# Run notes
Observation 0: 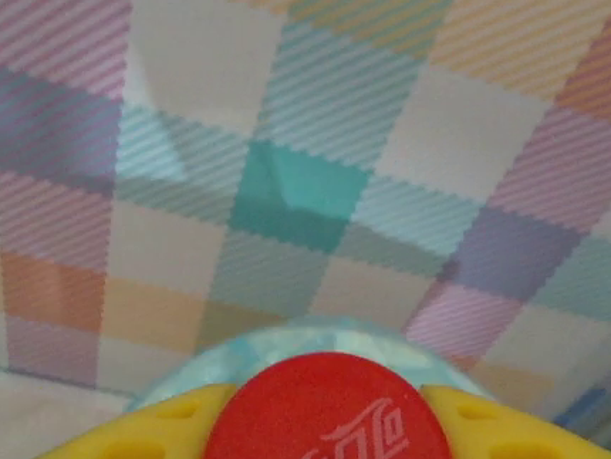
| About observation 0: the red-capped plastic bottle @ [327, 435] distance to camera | 67 mm |
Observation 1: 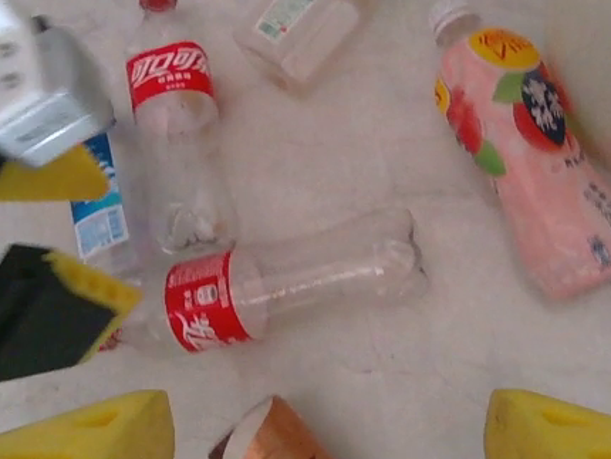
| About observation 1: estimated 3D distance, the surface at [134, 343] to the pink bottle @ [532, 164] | 283 mm |
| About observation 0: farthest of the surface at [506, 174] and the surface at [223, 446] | the surface at [506, 174] |
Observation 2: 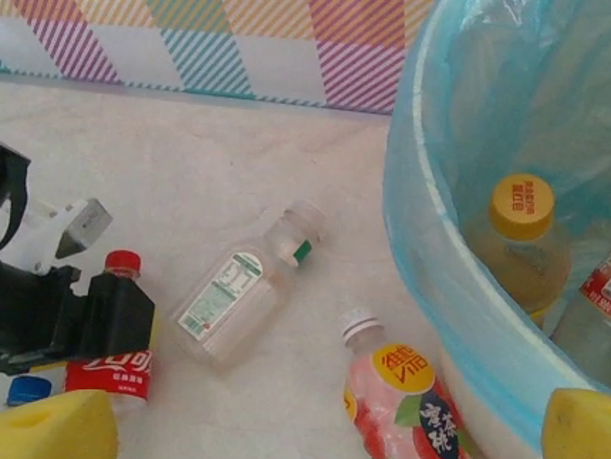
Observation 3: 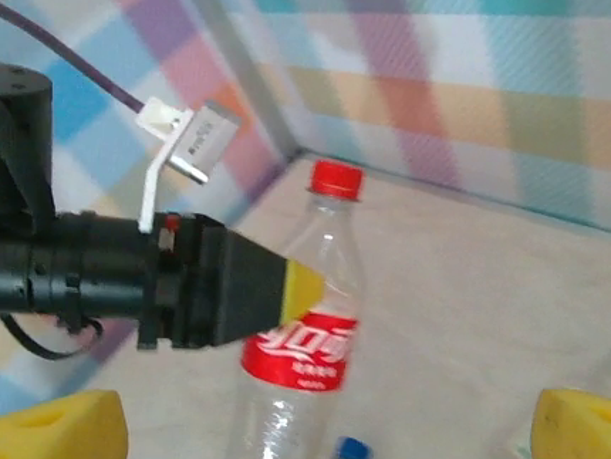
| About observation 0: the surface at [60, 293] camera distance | 499 mm |
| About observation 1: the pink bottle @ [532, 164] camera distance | 312 mm |
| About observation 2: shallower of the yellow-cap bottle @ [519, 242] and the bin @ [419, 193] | the bin |
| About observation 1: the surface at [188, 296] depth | 352 mm |
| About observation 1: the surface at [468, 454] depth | 336 mm |
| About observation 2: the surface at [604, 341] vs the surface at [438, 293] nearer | the surface at [438, 293] |
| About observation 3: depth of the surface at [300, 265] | 299 mm |
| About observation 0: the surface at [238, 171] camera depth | 399 mm |
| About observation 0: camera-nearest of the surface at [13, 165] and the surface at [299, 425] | the surface at [299, 425] |
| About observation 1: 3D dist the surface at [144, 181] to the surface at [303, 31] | 159 mm |
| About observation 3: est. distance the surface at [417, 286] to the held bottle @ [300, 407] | 369 mm |
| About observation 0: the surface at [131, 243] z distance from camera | 453 mm |
